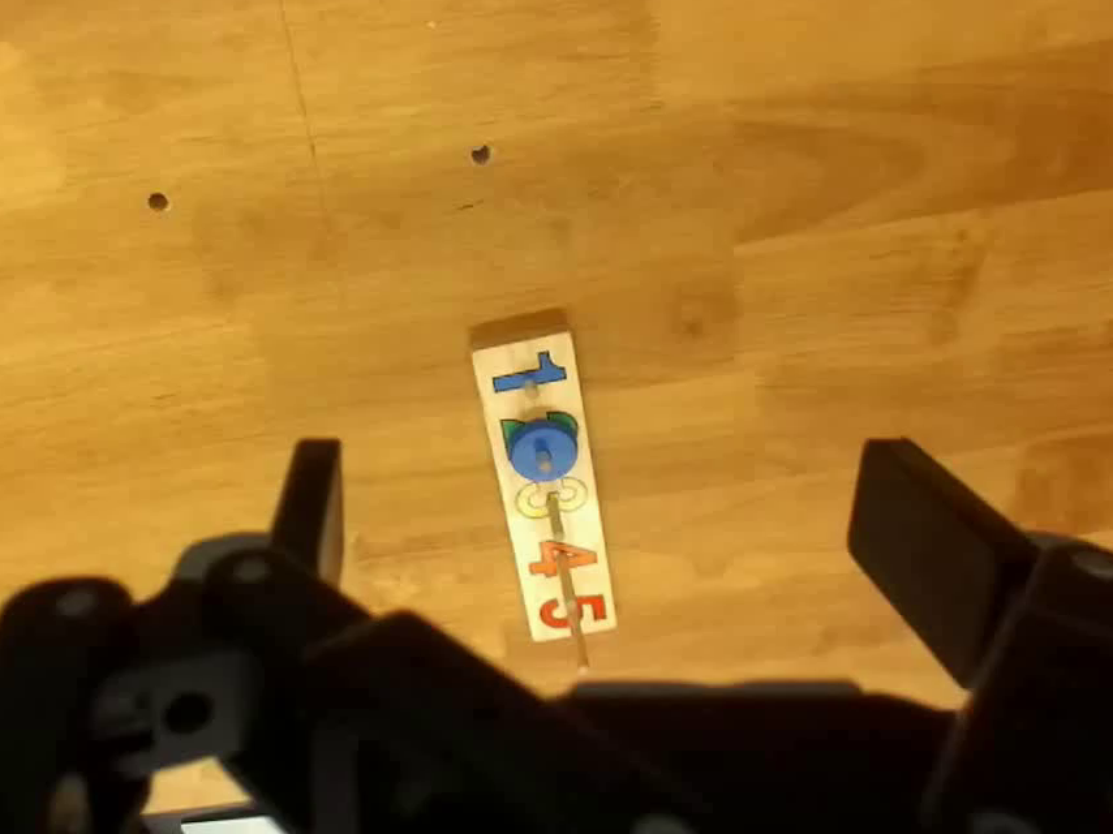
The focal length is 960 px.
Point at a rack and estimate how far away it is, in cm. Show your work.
Position in the image: (525, 536)
Edges: (504, 503), (596, 487)
Apparent size = sqrt((596 - 504)^2 + (503 - 487)^2) = 93 px
Physical size: about 5.4 cm
Depth = focal length * physical size / apparent size = 960 * 5.4 / 93 = 55.7 cm
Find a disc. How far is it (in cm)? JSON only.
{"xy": [537, 452], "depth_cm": 53.0}
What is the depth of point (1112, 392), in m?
0.537
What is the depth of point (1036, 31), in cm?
44.1
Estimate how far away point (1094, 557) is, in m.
0.119
